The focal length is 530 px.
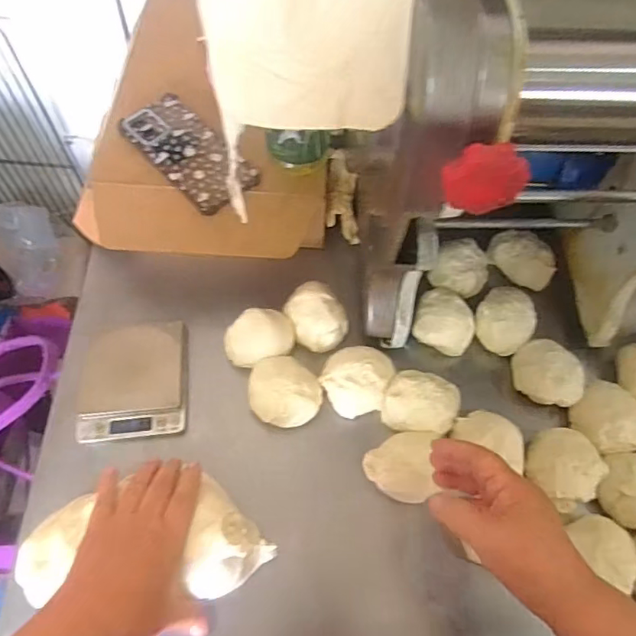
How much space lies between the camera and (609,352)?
0.586 meters

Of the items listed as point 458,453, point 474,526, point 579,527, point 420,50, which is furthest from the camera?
point 579,527

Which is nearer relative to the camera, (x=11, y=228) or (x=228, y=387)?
(x=228, y=387)

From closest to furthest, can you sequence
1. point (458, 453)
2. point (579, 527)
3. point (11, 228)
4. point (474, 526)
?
point (474, 526), point (458, 453), point (579, 527), point (11, 228)

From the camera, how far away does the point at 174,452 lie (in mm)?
523

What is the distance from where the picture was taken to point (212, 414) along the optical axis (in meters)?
0.549

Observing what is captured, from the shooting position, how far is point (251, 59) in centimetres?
33.6

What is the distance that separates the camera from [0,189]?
1.090m

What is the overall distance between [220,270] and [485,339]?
1.022 ft

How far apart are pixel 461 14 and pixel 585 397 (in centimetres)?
39.8

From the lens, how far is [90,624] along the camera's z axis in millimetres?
359

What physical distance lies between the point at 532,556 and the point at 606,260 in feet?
1.065

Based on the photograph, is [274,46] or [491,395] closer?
[274,46]

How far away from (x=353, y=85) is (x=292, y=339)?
291mm

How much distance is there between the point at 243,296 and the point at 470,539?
1.203 feet

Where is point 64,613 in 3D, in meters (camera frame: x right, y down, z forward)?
(-0.171, 0.199, 0.358)

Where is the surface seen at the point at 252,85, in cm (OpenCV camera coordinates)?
(-4.2, -15.0, 34.3)

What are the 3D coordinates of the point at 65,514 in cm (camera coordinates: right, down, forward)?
(-21.3, 16.6, 44.8)

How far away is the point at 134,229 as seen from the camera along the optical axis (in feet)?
1.811

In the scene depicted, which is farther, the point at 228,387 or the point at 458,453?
the point at 228,387

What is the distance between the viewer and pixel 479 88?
284 mm

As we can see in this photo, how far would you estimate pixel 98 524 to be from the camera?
0.425 m

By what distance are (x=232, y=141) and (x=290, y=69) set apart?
0.074m
